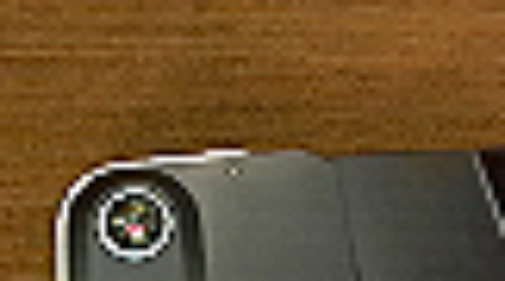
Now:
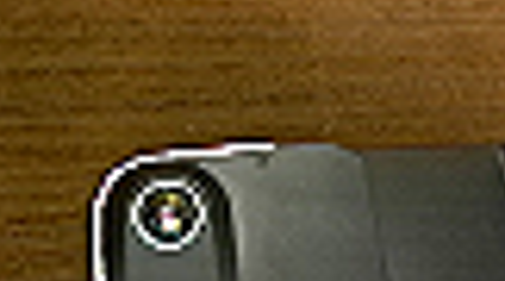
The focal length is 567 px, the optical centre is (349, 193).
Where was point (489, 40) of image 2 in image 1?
[468, 44]
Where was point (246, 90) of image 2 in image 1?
[222, 93]
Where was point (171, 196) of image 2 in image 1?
[135, 203]
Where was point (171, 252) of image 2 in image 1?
[137, 262]
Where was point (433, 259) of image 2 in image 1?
[408, 267]
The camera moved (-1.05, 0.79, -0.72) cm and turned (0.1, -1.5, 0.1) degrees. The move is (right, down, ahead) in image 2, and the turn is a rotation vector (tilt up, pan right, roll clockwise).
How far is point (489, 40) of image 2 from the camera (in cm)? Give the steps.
Match in image 1: (468, 44)
Lens distortion: small
With the camera's turn undone = (468, 44) rotated by (-0.1, 1.5, -0.1) degrees = (483, 44)
Disparity in x = 483 − 489 = -6 px, too small to triangulate
Depth ≈ 88.8 cm
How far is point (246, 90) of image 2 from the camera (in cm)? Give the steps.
Match in image 1: (222, 93)
Lens distortion: small
With the camera's turn undone = (222, 93) rotated by (-0.1, 1.5, -0.1) degrees = (237, 95)
Disparity in x = 237 − 246 = -9 px, too small to triangulate
Depth ≈ 77.4 cm
